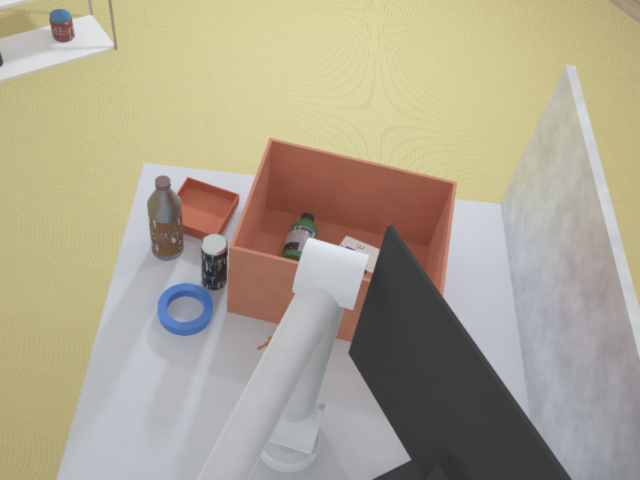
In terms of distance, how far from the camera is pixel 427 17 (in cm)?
334.6

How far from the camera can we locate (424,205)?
1564 millimetres

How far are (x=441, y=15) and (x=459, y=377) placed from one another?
2.712 metres

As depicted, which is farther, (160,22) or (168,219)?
(160,22)

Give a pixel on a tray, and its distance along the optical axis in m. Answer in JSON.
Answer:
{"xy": [205, 208], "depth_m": 1.657}

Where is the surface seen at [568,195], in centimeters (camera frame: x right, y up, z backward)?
(46.8, 8.4, -136.9)

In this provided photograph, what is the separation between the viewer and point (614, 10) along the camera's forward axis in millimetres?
3570

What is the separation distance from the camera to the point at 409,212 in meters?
1.591

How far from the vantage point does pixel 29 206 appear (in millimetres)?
2417

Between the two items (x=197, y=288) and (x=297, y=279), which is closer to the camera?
(x=297, y=279)

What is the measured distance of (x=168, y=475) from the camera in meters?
1.282

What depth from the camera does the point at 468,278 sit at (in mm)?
1628

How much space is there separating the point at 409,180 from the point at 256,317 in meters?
0.426

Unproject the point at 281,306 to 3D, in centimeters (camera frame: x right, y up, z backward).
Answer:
(-7.6, -13.2, -144.3)

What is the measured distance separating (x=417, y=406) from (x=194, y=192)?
0.799 metres

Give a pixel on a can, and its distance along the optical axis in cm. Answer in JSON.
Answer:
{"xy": [214, 261], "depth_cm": 144.1}

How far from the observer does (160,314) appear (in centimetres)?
145.1

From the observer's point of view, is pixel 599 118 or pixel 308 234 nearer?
pixel 308 234

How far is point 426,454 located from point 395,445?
22.0 centimetres
